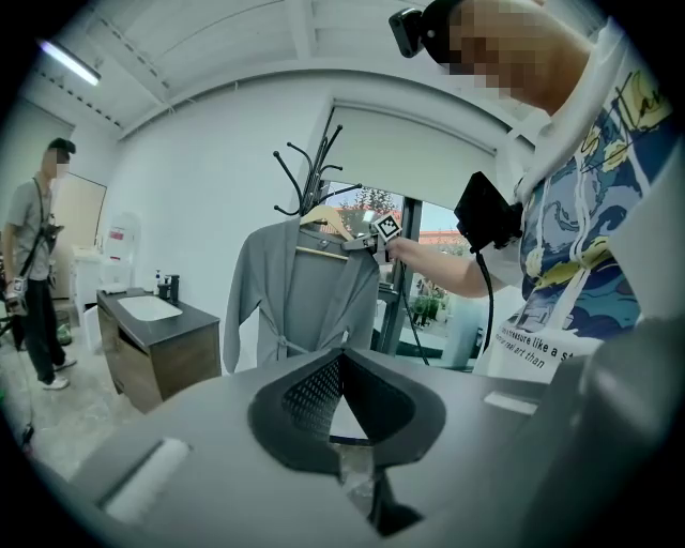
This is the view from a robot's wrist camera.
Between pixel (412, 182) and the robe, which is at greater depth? Pixel (412, 182) is farther.
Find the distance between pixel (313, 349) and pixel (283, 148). About 115.1 centimetres.
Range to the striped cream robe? I'd need a view that shows the striped cream robe, and this one doesn't.
